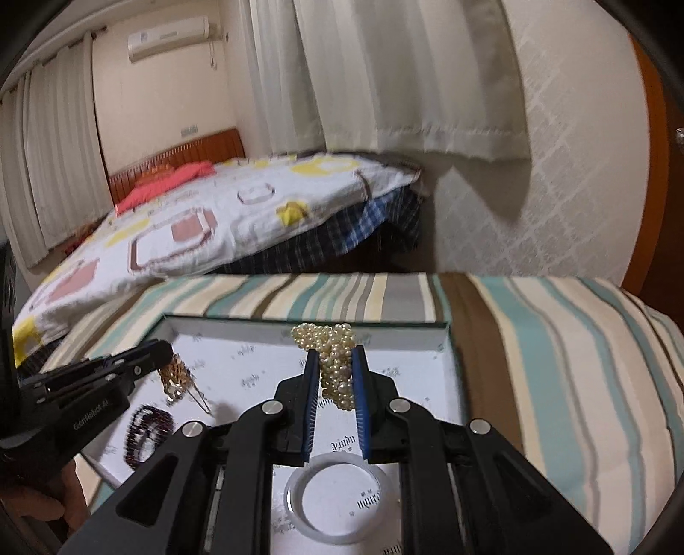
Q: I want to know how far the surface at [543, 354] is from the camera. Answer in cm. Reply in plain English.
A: From where the picture was taken, the surface at [543, 354] is about 18.6 cm away.
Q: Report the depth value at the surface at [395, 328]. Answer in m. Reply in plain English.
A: Along the camera's viewing axis, the surface at [395, 328] is 0.223 m out.
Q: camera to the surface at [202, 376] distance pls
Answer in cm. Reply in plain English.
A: Relative to the camera, the surface at [202, 376] sits at a depth of 24.0 cm.
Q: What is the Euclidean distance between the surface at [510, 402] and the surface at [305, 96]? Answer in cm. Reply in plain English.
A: Between the surface at [510, 402] and the surface at [305, 96], the distance is 129.8 cm.
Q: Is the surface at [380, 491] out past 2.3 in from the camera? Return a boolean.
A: True
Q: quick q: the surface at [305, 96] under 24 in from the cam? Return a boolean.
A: False
